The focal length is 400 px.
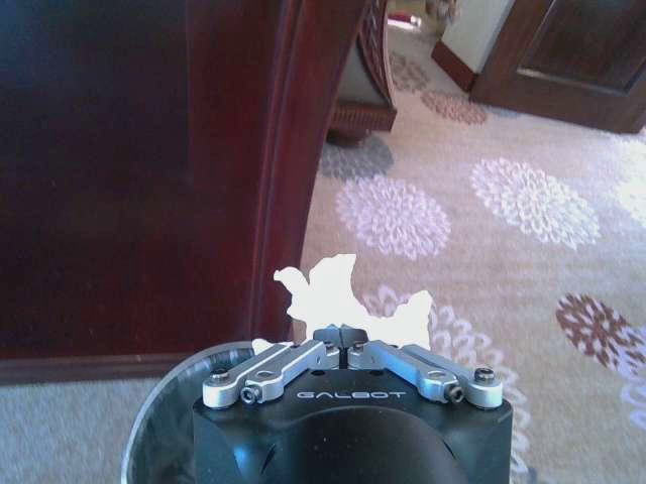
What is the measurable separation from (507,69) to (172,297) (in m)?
1.726

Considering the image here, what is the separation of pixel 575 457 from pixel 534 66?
5.219 ft

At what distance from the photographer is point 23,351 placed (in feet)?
1.884

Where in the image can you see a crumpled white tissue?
(349,291)

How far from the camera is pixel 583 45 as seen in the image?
5.343 feet

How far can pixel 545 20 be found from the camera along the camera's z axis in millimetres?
1552

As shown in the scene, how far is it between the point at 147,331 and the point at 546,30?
6.013ft

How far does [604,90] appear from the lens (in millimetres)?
1729

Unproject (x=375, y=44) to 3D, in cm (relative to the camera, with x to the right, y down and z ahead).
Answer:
(15.3, -53.6, 105.0)

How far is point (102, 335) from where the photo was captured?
59.3cm

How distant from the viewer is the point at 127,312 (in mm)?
587

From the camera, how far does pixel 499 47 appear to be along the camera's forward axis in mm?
1638

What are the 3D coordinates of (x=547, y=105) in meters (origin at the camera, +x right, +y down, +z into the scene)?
(1.036, -0.633, 1.775)

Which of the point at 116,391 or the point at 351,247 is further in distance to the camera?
the point at 351,247

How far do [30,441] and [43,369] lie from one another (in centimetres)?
9.8

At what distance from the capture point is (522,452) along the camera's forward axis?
0.666 metres

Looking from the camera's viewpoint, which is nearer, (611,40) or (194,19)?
(194,19)

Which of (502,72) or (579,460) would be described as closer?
(579,460)
